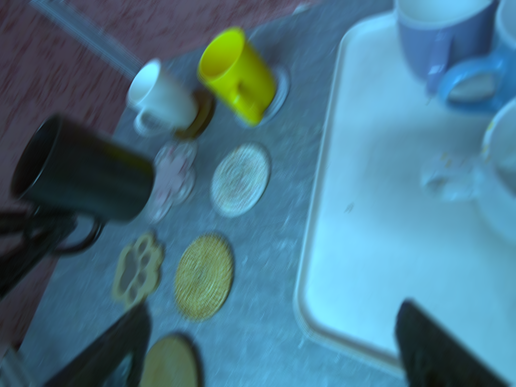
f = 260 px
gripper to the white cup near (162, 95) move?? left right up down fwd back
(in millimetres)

Left 173 millimeters, up 3 millimeters and forward 375 millimeters

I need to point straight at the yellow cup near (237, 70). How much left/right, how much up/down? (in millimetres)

Left 38 millimeters and up 49 millimeters

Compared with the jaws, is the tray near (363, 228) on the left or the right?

Right

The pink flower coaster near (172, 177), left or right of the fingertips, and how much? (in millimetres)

Left 179 millimeters

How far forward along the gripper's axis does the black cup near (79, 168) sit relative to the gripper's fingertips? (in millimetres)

148 millimeters

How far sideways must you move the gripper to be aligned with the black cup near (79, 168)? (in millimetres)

Left 169 millimeters

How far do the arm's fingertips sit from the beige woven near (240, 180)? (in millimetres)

296 millimeters

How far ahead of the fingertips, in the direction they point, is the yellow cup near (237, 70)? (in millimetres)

295 millimeters

